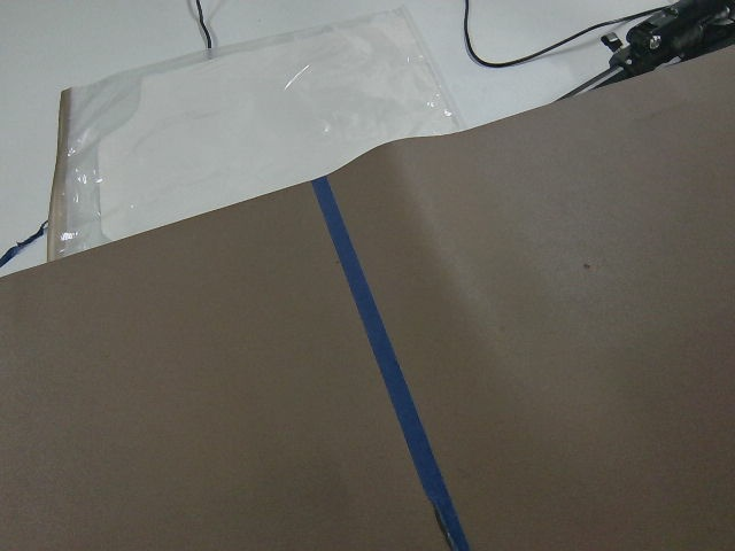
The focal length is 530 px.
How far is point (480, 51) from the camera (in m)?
0.538
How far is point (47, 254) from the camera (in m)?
0.459
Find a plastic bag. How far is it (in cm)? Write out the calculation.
Location: (167, 142)
Endpoints: (55, 176), (427, 61)
Size in the image = √((427 - 55)² + (176 - 61)²) = 389 px
Physical size ≈ 37.6 cm
Distance = focal length · physical size / size in the image = 530 · 37.6 / 389 = 51.2 cm
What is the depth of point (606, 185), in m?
0.319
